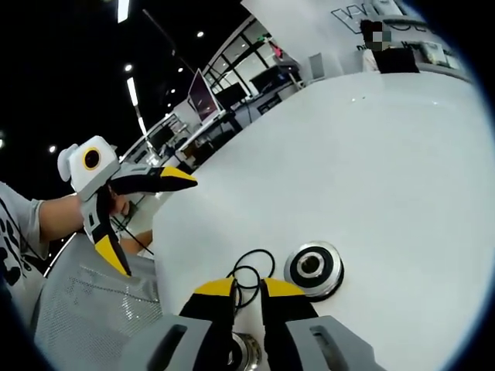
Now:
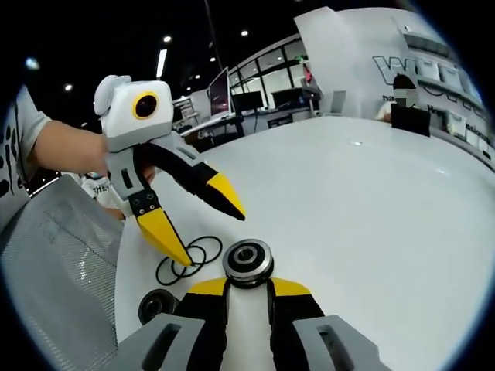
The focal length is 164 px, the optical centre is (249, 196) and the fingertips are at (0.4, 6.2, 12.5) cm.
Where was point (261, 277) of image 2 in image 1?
[335, 283]
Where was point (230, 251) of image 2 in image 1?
[289, 264]
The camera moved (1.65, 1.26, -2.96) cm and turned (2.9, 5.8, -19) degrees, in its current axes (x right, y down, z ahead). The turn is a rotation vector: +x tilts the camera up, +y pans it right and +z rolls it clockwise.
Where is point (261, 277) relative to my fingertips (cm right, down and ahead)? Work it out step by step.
Same point in image 1: (335, 283)
Lens distortion: too large to triangulate
Depth ≈ 11.7 cm
Right of the camera ≈ 1.0 cm
Down from the camera ≈ 6.3 cm
Offset = (right, down, depth) − fingertips = (1.0, 6.3, 11.7) − (0.4, 6.2, 12.5) = (0.6, 0.1, -0.8) cm
Would closing now pinch that exact spot? yes
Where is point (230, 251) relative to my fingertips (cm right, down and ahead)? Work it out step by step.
Same point in image 1: (289, 264)
Lens distortion: too large to triangulate
Depth ≈ 13.7 cm
Right of the camera ≈ -1.7 cm
Down from the camera ≈ 4.8 cm
Offset = (right, down, depth) − fingertips = (-1.7, 4.8, 13.7) − (0.4, 6.2, 12.5) = (-2.1, -1.4, 1.2) cm
Would closing now pinch that exact spot? maybe
